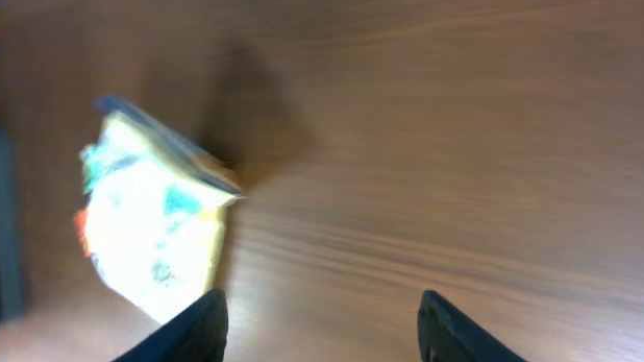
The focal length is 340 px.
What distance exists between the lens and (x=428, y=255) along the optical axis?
240mm

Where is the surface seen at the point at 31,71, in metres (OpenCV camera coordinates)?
(-0.405, -0.153, 0.467)

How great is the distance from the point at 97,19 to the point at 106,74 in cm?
6.5

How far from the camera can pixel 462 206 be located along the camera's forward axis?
0.23 metres

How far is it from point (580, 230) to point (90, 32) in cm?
51.6

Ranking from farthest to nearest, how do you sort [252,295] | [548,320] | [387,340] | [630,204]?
[252,295] > [387,340] > [548,320] > [630,204]

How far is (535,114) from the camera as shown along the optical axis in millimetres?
204

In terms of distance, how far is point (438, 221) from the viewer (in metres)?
0.24

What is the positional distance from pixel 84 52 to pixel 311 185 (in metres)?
0.35

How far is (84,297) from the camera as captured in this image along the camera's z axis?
45.9cm

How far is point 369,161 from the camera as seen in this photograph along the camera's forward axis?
255 mm

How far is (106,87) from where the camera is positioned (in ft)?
1.29

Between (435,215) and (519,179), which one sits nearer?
(519,179)

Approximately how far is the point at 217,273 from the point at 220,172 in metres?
0.11

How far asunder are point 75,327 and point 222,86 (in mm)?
429

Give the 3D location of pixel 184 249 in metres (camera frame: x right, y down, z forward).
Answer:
(-0.121, 0.061, 0.297)

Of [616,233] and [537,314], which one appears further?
[537,314]

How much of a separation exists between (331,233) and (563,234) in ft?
0.51

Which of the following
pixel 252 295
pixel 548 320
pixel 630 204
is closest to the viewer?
pixel 630 204

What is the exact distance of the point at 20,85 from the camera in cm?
48.6

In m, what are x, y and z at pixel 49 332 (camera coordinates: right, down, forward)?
(-0.420, 0.233, 0.515)

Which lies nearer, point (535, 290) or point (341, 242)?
point (535, 290)

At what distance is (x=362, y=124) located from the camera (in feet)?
0.84
